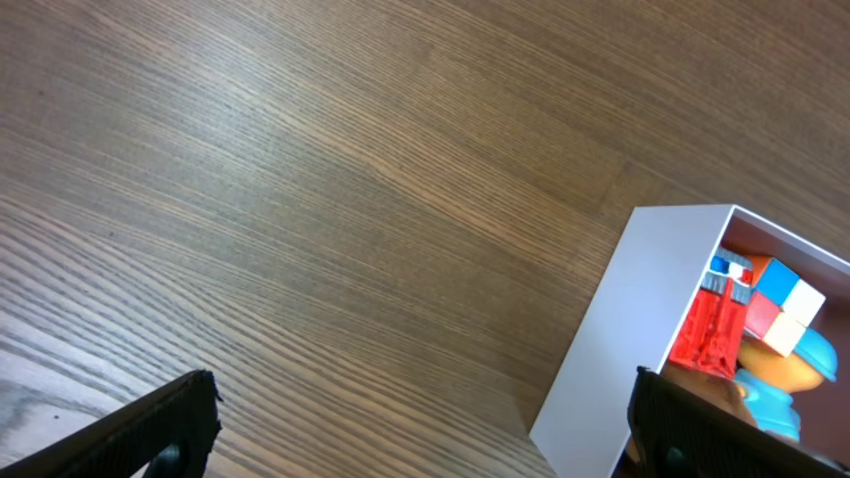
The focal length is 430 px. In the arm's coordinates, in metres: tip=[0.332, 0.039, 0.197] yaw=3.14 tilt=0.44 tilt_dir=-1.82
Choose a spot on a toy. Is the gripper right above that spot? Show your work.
Toy: at (774, 376)
Spot straight below the gripper: (390, 278)
Offset right in the image ≈ 0.270 m
Offset up in the image ≈ -0.069 m
Image right, in the arm's axes = (cos(yaw), sin(yaw)) = (cos(3.14), sin(3.14)) = (-1.000, 0.002)
Image up, in the arm's axes = (-sin(yaw), cos(yaw)) = (-0.002, -1.000)
Move = offset right × image right + offset up × image up = 0.270 × (-1.000, 0.002) + (-0.069) × (-0.002, -1.000) = (-0.270, 0.070) m
Goal = tip + move = (0.332, 0.039) + (-0.270, 0.070) = (0.062, 0.109) m
Length of the move = √((-0.270)² + 0.070²) = 0.279 m
Lined up (within 0.02 m)? 0.279 ≥ 0.02, so no
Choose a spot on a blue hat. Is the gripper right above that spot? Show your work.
Blue hat: at (816, 351)
Spot straight below the gripper: (390, 278)
Offset right in the image ≈ 0.289 m
Offset up in the image ≈ -0.048 m
Image right, in the arm's axes = (cos(yaw), sin(yaw)) = (cos(3.14), sin(3.14)) = (-1.000, 0.002)
Image up, in the arm's axes = (-sin(yaw), cos(yaw)) = (-0.002, -1.000)
Move = offset right × image right + offset up × image up = 0.289 × (-1.000, 0.002) + (-0.048) × (-0.002, -1.000) = (-0.289, 0.049) m
Goal = tip + move = (0.332, 0.039) + (-0.289, 0.049) = (0.043, 0.088) m
Length of the move = √((-0.289)² + 0.049²) = 0.293 m
Lined up (within 0.02 m)? 0.293 ≥ 0.02, so no
